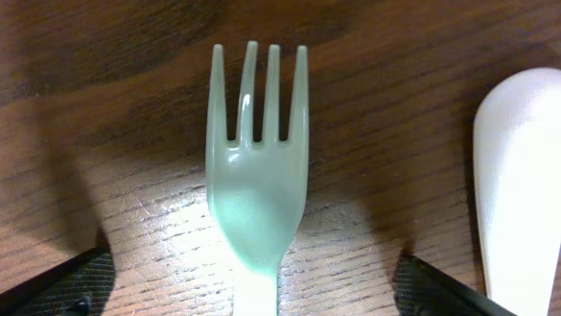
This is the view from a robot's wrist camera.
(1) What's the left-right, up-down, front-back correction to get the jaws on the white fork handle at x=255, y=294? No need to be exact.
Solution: 2mm to the right, 9mm down and 1mm forward in the hand's frame.
